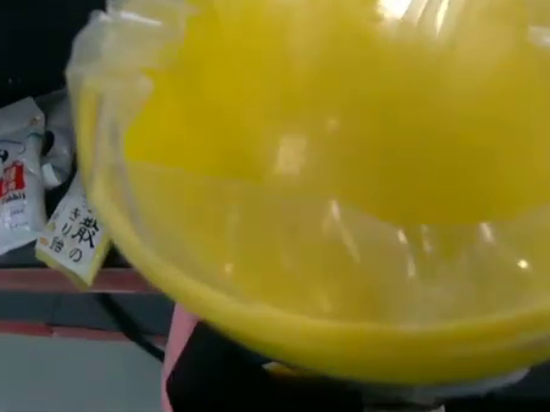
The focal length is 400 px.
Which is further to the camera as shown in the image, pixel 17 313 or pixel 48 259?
pixel 17 313

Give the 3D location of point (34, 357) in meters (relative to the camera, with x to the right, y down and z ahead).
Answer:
(-0.642, 0.411, 1.149)

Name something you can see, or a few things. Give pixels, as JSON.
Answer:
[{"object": "thin lid", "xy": [382, 173]}]

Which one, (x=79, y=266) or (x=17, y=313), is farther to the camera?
(x=17, y=313)

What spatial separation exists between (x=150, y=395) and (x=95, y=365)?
0.189m

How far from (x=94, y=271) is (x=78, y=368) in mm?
735

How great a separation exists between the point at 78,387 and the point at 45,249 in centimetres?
68.9

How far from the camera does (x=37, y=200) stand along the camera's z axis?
582 millimetres

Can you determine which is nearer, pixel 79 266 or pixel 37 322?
pixel 79 266

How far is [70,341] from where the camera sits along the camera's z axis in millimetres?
1114

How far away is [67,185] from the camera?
606 mm

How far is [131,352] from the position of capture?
1.021m

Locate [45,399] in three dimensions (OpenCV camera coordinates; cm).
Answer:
(-58.4, 49.8, 109.2)

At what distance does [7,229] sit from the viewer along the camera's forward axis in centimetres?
58.9

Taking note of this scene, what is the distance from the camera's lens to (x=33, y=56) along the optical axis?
63.7 cm

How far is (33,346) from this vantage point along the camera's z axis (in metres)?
1.163

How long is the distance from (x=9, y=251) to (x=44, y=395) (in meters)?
0.699

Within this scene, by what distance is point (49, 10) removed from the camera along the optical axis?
1.792 ft
